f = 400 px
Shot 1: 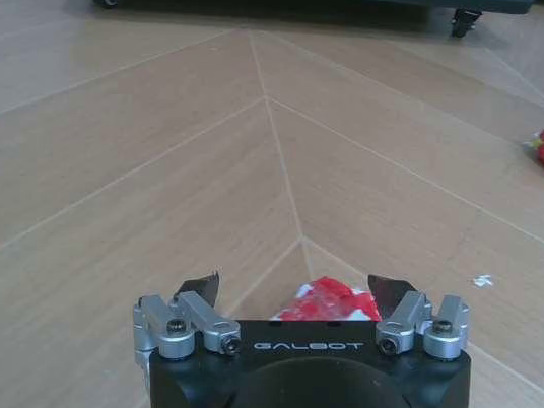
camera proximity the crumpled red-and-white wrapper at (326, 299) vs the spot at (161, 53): The crumpled red-and-white wrapper at (326, 299).
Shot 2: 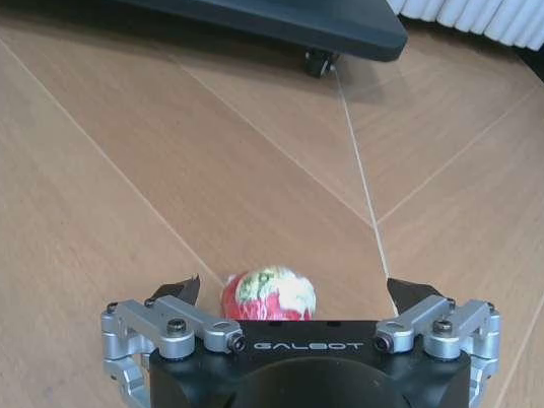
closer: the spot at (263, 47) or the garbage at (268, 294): The garbage at (268, 294).
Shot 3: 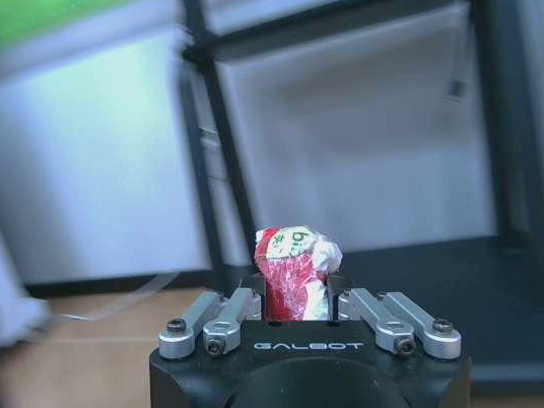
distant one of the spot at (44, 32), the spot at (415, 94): The spot at (44, 32).
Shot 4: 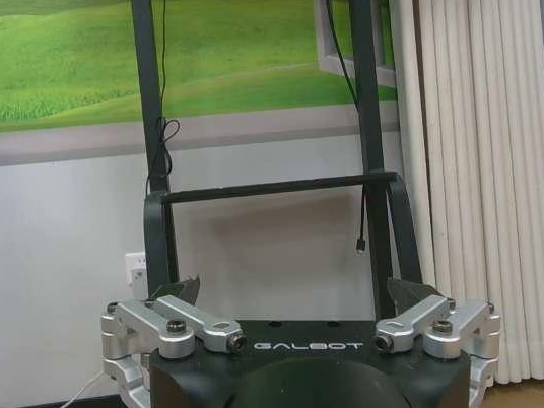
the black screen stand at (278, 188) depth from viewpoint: 77.2 centimetres.
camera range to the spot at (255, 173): 107.1 centimetres.
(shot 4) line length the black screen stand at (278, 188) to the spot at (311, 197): 33.0 centimetres.
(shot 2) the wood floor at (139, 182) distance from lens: 30.8 centimetres.
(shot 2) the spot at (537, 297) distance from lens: 34.3 centimetres.
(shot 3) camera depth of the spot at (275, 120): 94.7 centimetres.
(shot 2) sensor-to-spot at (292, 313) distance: 21.6 centimetres.
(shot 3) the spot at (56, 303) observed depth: 129.0 centimetres.
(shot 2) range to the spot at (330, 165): 38.5 centimetres.
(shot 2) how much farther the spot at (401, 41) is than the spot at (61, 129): 10.1 centimetres.
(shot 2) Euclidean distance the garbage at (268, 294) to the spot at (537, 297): 27.0 centimetres.
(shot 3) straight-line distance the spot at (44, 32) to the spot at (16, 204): 54.9 centimetres.
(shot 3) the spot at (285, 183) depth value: 99.0 centimetres.
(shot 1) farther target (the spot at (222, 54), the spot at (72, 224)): The spot at (222, 54).
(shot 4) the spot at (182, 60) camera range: 103.1 centimetres.
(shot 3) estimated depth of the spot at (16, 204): 126.5 centimetres.
